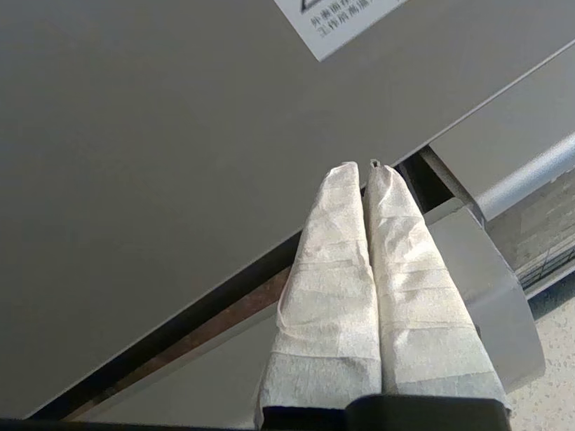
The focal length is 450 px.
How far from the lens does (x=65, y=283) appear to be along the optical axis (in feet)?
0.577

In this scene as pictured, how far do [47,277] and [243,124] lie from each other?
0.098 m

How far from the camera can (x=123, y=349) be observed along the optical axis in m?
0.161

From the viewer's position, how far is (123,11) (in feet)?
0.687

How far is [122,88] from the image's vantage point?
191 mm

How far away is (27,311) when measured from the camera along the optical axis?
0.180 meters

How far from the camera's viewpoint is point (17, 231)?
195 mm

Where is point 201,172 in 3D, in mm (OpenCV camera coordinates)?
(-31, -16, 163)

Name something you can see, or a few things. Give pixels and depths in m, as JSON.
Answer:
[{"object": "microwave", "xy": [111, 126], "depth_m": 0.190}]

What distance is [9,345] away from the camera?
6.99 inches

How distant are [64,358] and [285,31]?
0.467ft

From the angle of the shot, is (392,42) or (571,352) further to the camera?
(571,352)

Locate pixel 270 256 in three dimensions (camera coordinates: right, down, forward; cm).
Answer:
(-0.5, 1.3, 14.3)

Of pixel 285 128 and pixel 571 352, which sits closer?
pixel 285 128

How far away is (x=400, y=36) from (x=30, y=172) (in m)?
0.165

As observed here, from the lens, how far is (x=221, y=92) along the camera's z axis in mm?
171

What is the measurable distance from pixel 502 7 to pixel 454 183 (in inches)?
2.28

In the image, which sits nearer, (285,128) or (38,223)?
(285,128)
